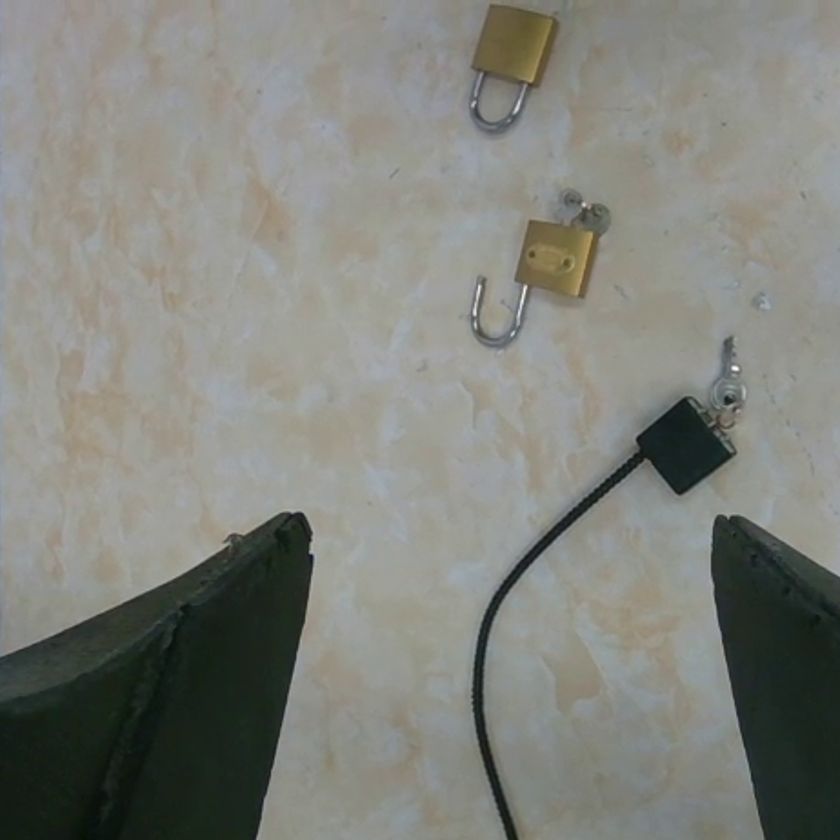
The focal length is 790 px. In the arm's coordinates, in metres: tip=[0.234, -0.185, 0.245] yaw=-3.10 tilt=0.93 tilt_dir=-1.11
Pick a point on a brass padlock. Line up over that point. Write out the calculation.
Brass padlock: pixel (515, 44)
Spot straight below the gripper: (758, 460)
Error right in the picture: about -0.111 m
Error up in the picture: about 0.199 m
Picture right, in the arm's axes = (cos(yaw), sin(yaw)) = (cos(-3.10), sin(-3.10)) = (-0.999, -0.042)
Picture up, in the arm's axes = (-sin(yaw), cos(yaw)) = (0.042, -0.999)
Move = error right * picture right + error up * picture up = -0.111 * (-0.999, -0.042) + 0.199 * (0.042, -0.999) = (0.119, -0.194) m
Target = tip + move = (0.234, -0.185) + (0.119, -0.194) = (0.353, -0.379) m
Distance to move = sqrt(0.119^2 + (-0.194)^2) = 0.228 m
Lined up to begin with (within 0.02 m)? 0.228 >= 0.02, so no
